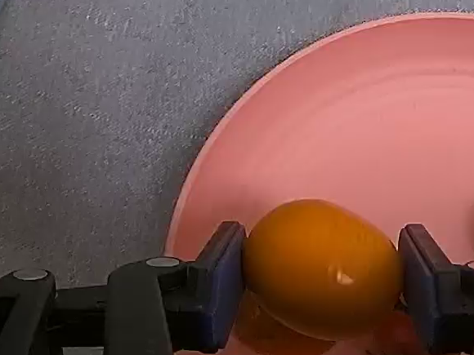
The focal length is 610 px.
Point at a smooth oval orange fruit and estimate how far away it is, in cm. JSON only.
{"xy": [322, 267], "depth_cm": 12.7}
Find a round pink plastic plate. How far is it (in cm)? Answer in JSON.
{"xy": [424, 83], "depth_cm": 22.7}
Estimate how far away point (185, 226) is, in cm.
18.5
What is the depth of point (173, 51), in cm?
23.6
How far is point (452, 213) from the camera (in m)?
0.210
